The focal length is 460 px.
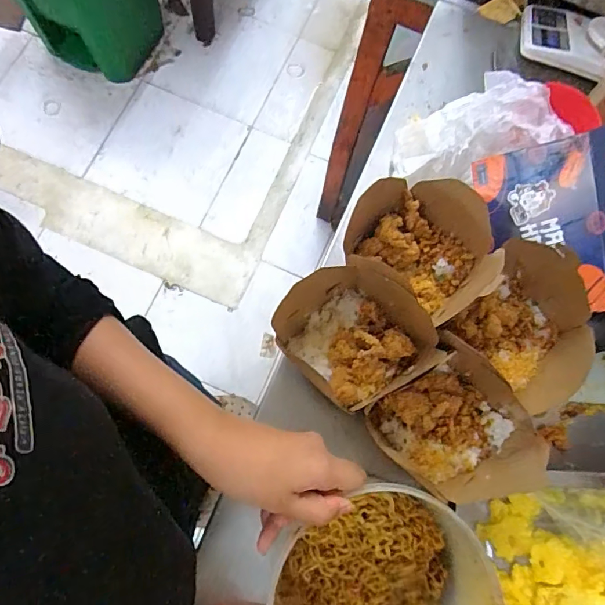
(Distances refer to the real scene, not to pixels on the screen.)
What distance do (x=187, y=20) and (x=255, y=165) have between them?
646 millimetres

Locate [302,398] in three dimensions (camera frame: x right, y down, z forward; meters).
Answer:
(-0.001, 0.099, 0.477)

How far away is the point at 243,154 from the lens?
1.532m

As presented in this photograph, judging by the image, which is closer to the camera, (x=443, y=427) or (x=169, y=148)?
(x=443, y=427)

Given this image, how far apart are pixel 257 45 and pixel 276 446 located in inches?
67.29

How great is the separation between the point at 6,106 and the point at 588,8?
5.508ft

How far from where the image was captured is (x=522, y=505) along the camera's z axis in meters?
0.453

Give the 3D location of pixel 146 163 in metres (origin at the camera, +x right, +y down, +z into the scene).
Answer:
(-0.510, -0.453, 1.480)

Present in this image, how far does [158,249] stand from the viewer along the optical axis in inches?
57.15

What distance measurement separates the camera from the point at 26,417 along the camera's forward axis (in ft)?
0.646

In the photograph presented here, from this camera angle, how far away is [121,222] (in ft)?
4.870

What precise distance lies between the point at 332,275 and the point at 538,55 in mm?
417

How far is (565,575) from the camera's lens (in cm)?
43.6

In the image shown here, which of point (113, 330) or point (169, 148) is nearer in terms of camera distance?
point (113, 330)

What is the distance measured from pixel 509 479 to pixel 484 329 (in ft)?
0.436

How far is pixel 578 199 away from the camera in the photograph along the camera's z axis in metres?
0.458

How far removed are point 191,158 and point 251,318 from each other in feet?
1.904

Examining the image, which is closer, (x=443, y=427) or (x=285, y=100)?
(x=443, y=427)

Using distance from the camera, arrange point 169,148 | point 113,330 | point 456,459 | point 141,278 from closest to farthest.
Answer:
point 113,330
point 456,459
point 141,278
point 169,148

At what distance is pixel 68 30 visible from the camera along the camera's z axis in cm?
145.2

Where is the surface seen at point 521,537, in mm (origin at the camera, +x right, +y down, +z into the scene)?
(212, 228, 450)

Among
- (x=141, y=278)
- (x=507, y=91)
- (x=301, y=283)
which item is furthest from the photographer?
(x=141, y=278)

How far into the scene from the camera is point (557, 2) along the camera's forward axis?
2.100 ft
